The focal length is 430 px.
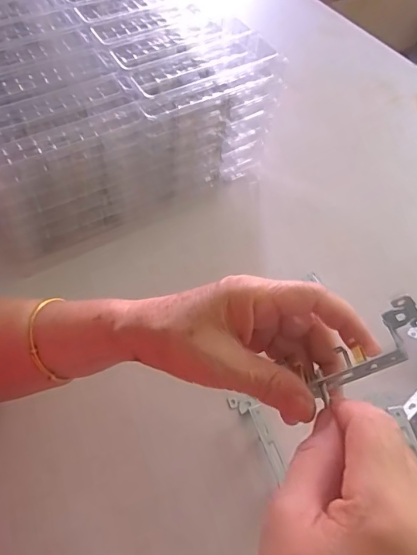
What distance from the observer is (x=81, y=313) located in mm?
319

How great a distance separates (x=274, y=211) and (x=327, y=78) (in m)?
0.370

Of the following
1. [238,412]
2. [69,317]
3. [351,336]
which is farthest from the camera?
[238,412]

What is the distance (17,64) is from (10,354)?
334 mm

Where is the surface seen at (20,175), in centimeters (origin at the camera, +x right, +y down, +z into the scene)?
(-18.5, -10.3, 38.9)

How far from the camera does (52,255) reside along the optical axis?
0.502 meters

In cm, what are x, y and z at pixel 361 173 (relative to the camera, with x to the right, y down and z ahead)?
(21.7, -16.2, 63.6)

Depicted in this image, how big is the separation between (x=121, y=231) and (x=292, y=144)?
29.8 centimetres

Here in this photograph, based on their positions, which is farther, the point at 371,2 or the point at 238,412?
the point at 371,2

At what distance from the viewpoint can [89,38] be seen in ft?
1.577

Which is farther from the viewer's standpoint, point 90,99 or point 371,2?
point 371,2

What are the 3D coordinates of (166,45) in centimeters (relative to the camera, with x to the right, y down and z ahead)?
(-5.4, -29.3, 48.9)

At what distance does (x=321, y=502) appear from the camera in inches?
8.79

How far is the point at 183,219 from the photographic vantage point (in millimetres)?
551

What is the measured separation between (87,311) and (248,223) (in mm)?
303

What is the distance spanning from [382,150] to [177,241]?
0.366 meters

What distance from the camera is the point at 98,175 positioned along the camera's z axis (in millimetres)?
424

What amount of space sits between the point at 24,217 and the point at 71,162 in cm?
7.9

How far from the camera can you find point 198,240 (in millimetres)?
554

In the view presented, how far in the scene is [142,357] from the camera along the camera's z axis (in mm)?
297

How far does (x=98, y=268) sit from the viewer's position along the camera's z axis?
527 mm

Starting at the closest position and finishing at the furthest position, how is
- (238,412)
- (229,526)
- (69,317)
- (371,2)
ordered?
(69,317) < (229,526) < (238,412) < (371,2)

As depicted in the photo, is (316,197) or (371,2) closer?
(316,197)
